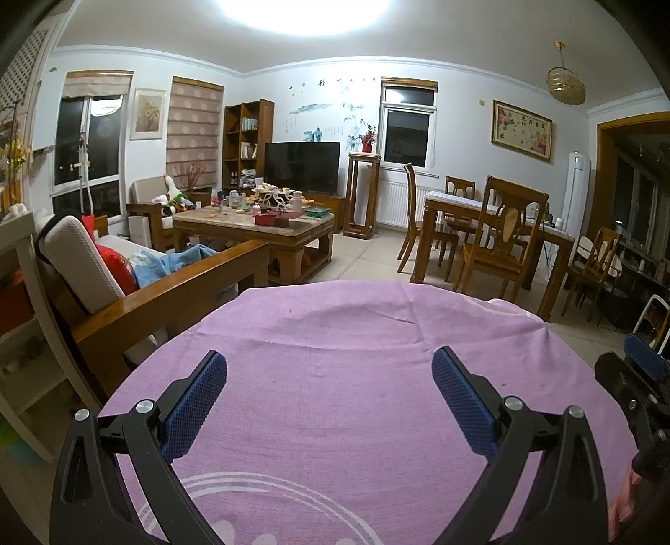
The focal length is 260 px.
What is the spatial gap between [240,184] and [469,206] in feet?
10.986

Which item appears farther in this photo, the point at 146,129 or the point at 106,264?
the point at 146,129

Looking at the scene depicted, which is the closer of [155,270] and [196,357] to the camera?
[196,357]

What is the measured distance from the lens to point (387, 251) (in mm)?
2945

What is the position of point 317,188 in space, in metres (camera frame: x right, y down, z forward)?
(-0.161, -1.298, 3.446)

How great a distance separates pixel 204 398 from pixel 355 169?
3542mm

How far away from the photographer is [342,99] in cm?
314.9

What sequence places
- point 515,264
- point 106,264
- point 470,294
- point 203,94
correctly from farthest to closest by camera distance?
1. point 203,94
2. point 470,294
3. point 515,264
4. point 106,264

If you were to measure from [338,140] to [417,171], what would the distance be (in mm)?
1238

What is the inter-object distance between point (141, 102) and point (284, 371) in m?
3.807

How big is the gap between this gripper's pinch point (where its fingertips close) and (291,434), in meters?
0.105

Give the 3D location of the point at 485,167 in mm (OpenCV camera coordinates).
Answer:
(2161, -1574, 2856)

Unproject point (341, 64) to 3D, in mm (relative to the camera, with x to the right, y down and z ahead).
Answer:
(197, -3250, 2887)

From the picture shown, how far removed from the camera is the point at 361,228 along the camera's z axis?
343.0 cm

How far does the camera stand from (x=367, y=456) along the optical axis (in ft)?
0.543

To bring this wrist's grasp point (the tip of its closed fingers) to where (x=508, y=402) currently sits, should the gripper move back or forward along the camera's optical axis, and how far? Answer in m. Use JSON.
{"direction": "back", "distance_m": 0.067}

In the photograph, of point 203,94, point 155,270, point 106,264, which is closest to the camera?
point 106,264

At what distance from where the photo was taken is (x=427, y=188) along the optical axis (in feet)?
10.821

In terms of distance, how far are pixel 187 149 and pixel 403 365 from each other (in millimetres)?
4106

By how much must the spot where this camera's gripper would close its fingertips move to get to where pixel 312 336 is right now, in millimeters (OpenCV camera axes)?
(-19, 28, 163)

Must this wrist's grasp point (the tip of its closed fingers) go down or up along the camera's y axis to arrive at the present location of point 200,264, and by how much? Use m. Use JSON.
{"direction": "up", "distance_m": 0.102}

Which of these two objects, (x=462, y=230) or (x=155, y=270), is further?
(x=462, y=230)

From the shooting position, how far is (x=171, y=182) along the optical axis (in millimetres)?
2844

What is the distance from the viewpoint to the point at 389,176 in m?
3.357

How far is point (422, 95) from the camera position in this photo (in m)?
2.776

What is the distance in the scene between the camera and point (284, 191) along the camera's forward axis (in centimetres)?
228.9

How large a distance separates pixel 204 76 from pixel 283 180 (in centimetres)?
227.2
